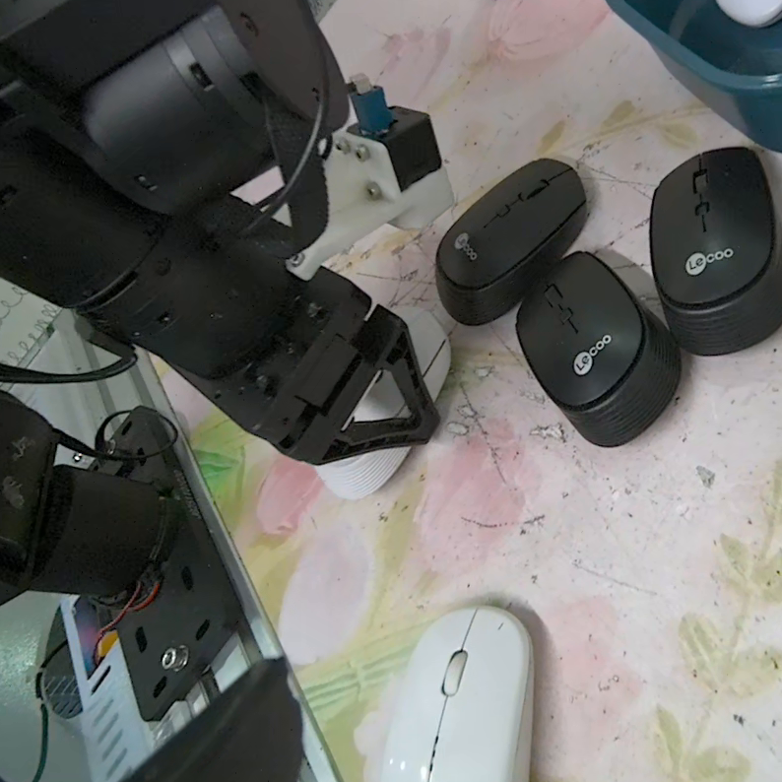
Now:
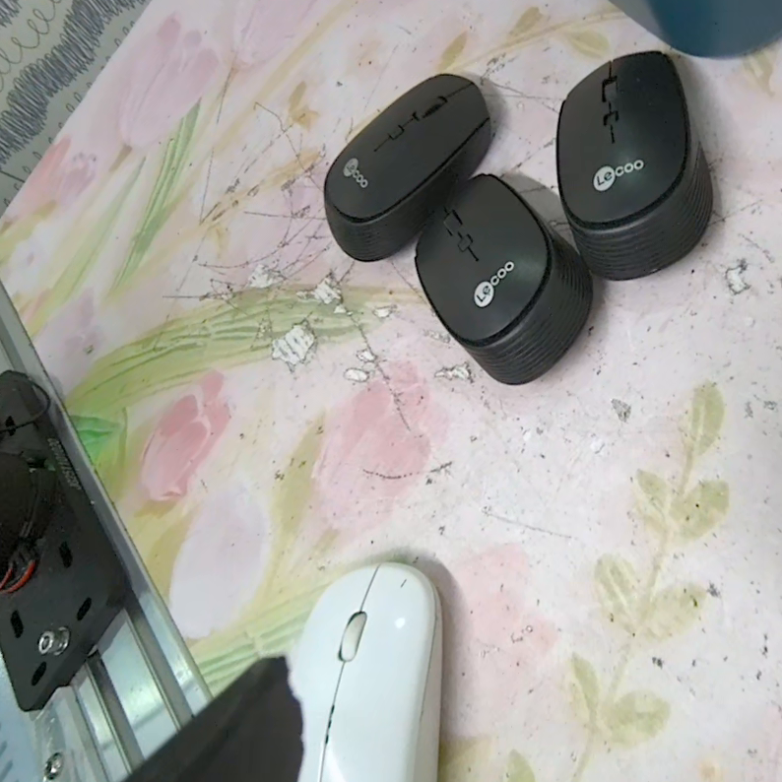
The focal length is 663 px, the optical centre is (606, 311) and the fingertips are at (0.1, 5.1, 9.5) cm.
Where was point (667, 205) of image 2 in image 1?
[753, 291]
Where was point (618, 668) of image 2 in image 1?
[700, 722]
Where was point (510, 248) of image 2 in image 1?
[607, 322]
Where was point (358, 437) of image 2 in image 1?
[458, 487]
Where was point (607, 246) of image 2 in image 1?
[696, 325]
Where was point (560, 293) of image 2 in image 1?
[652, 366]
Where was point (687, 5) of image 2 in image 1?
[773, 113]
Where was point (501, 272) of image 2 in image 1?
[599, 345]
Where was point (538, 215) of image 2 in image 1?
[630, 291]
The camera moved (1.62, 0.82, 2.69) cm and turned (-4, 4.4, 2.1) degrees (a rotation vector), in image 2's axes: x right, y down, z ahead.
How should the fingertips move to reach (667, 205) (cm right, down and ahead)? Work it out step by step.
Match in image 1: (753, 291)
Lens distortion: small, but non-square pixels can throw off triangulation
Depth ≈ 24.1 cm
Right of the camera ≈ 2.2 cm
Down from the camera ≈ -3.6 cm
From the fingertips = (right, down, depth) - fingertips = (2.2, -3.6, 24.1) - (0.1, 5.1, 9.5) = (2.1, -8.7, 14.6) cm
Between the fingers? no
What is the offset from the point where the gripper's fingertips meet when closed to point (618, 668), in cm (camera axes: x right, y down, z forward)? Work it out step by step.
Match in image 1: (700, 722)
Lens distortion: small
With the camera's turn undone = (700, 722) rotated by (4, -4.4, -2.1) degrees = (659, 655)
Parallax in x = 659 - 618 = 41 px
Pixels from centre = 659 - 606 = 53 px
Depth = (focal length × move right - pixels from centre × move ahead) / parallax = (663 × 1.62 - 53 × 2.69) / 41 = (1074.06 - 142.57) / 41 = 931.49 / 41 = 22.7 cm
Right of the camera ≈ 0.4 cm
Down from the camera ≈ 11.5 cm
From the fingertips = (right, down, depth) - fingertips = (0.4, 11.5, 22.7) - (0.1, 5.1, 9.5) = (0.3, 6.4, 13.2) cm
Between the fingers? no
